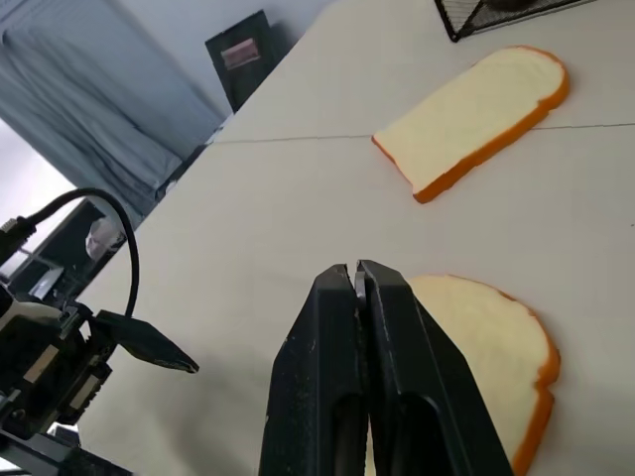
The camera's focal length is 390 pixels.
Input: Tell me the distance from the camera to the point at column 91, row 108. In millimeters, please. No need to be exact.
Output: 1217 millimetres from the camera.
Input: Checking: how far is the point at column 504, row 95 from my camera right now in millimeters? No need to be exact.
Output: 284 millimetres or so.
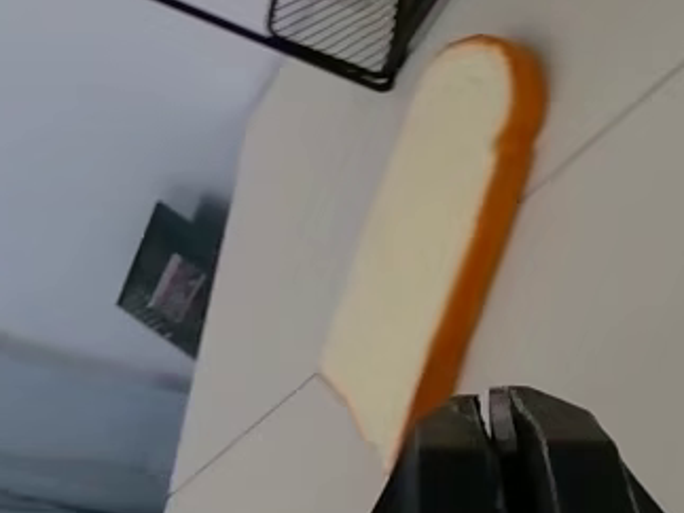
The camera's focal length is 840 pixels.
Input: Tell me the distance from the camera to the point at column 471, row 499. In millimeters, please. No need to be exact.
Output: 69 millimetres from the camera.
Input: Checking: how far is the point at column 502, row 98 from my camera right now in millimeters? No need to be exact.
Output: 250 millimetres or so.
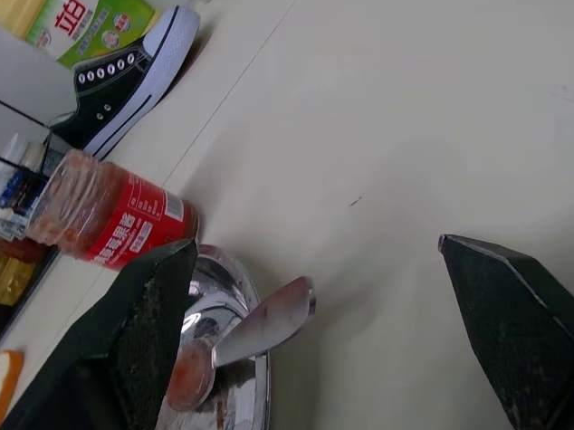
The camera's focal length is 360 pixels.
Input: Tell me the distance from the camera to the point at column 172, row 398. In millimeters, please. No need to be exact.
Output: 161 millimetres from the camera.
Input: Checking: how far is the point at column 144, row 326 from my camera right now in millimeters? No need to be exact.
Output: 65 millimetres or so.
